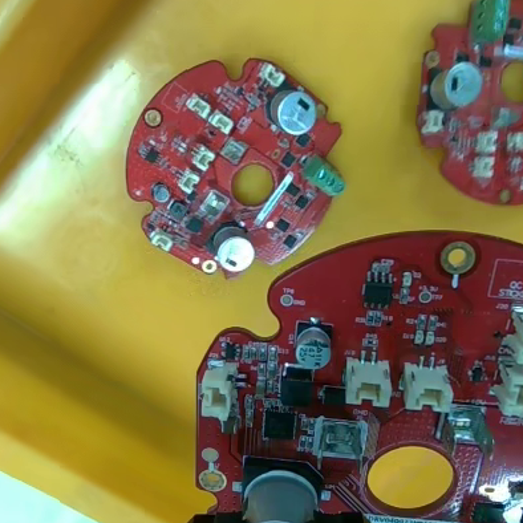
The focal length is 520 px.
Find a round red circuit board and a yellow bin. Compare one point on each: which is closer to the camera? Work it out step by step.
Round red circuit board: pixel (187, 153), depth ≈ 21.4 cm
Yellow bin: pixel (86, 359), depth ≈ 25.5 cm
Depths: 21.4 < 25.5
Closer: round red circuit board
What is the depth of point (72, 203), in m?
0.227
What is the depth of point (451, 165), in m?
0.231
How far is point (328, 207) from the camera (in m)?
0.243
